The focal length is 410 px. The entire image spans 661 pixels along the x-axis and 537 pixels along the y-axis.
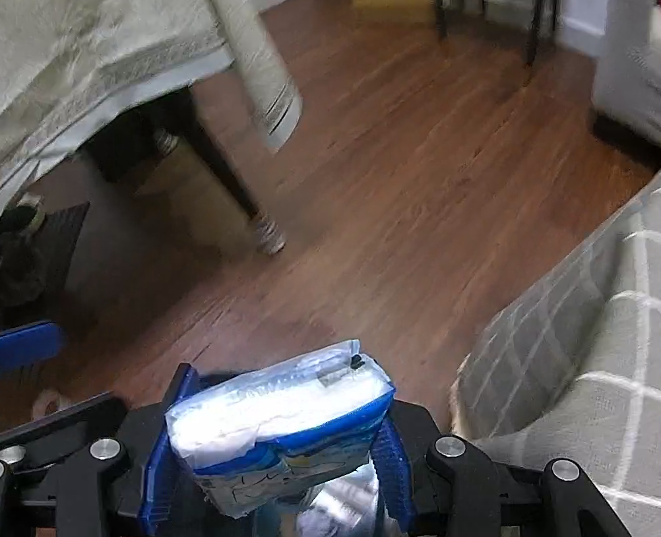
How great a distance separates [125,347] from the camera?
728mm

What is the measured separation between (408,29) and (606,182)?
96.1 centimetres

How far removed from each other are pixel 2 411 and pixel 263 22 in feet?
5.954

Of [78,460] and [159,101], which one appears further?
[159,101]

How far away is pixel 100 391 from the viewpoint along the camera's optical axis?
2.212ft

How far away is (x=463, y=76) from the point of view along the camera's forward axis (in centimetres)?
110.9

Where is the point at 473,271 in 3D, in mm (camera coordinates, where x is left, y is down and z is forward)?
(-271, 6, 730)

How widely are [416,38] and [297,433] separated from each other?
1.529 m

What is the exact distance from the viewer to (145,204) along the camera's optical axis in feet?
3.167

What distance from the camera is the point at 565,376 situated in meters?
0.173

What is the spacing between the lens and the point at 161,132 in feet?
3.400

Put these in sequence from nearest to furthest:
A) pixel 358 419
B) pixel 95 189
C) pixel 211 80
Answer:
pixel 358 419
pixel 95 189
pixel 211 80

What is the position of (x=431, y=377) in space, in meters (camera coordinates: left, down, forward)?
(-0.167, 0.176, 0.630)

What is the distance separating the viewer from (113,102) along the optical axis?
377 mm

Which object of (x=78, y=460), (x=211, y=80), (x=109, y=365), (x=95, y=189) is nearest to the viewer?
(x=78, y=460)

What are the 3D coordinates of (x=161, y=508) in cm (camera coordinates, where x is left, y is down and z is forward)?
(3.3, 5.0, 6.8)

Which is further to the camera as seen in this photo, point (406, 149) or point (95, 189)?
point (95, 189)

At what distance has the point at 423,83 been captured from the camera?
1.104 meters

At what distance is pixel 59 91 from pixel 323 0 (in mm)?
1776

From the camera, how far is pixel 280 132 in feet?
1.693

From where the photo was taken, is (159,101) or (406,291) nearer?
(159,101)

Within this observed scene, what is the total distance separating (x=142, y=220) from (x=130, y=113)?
308 mm

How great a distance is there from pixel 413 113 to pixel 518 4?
0.851 metres
